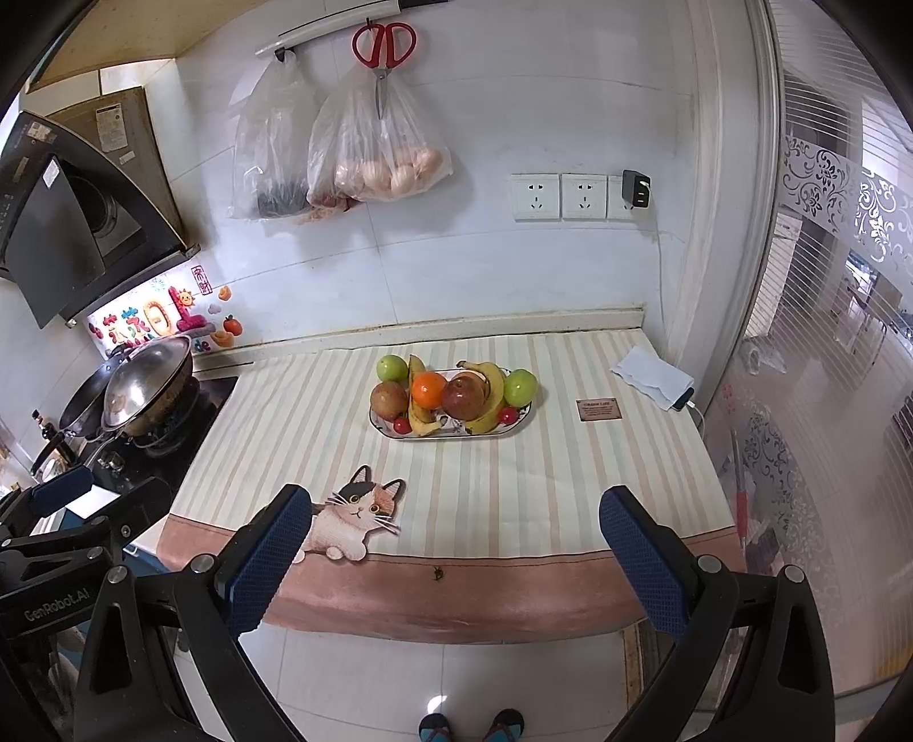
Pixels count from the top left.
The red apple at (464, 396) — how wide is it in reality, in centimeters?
6.3 centimeters
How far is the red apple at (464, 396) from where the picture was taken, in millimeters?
513 millimeters
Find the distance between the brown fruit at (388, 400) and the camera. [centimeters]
57.0 centimeters
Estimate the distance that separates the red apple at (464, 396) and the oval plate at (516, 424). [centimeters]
9.9 centimeters
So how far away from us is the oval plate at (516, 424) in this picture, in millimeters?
544 millimeters
